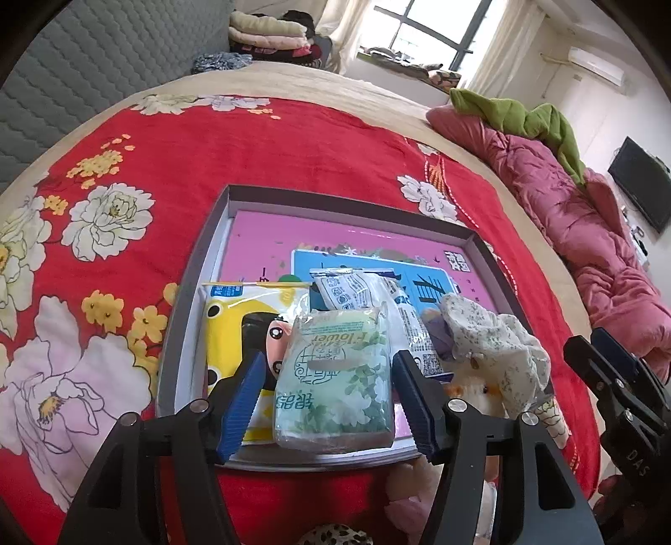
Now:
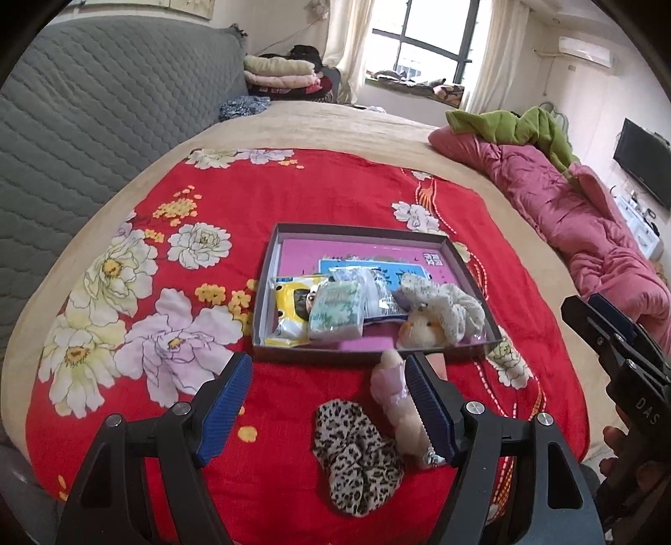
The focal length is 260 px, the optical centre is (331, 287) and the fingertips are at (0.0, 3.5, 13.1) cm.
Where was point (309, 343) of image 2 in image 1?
[271, 446]
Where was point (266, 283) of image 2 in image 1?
[195, 292]
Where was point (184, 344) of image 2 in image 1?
[57, 416]
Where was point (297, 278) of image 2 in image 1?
[250, 288]
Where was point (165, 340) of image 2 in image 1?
[37, 399]
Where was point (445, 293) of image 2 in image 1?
[519, 342]
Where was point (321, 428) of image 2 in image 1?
out of view
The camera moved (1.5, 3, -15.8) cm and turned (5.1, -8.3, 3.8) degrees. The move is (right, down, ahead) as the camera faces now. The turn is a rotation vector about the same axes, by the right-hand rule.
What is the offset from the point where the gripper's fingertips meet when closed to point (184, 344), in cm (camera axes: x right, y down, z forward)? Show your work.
Same point in image 1: (57, 416)
Lens distortion: too large to triangulate
Depth by eye ≈ 23.9 cm
Right of the camera ≈ -15.6 cm
Down from the camera ≈ 6.1 cm
From the fingertips = (right, down, depth) - fingertips = (-15.6, 6.1, 23.9) - (0.0, 3.5, 13.1) = (-15.6, 2.6, 10.8) cm
Between the fingers? no
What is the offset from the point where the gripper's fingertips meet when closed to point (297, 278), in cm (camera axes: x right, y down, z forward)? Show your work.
Same point in image 1: (250, 288)
Lens distortion: small
With the camera's turn undone = (250, 288) rotated by (-5.1, 8.3, -3.8) degrees = (290, 315)
Disparity in y = 315 - 278 = 37 px
Pixels from centre = 315 - 287 = 28 px
Depth = (focal length · move down - pixels from centre · move ahead) / disparity = (260 · 3 - 28 · (-15.8)) / 37 = (780 - (-442.4)) / 37 = 1222.4 / 37 = 33.0 cm
Right of the camera = (x - centre x) · depth / focal length = (297 - 331) · 33.0 / 260 = -4.3 cm
Down from the camera = (y - centre y) · depth / focal length = (278 - 287) · 33.0 / 260 = -1.1 cm
From the fingertips = (right, down, depth) - fingertips = (-4.3, -1.1, 33.0) - (0.0, 3.5, 13.1) = (-4.3, -4.6, 19.9) cm
Between the fingers? no
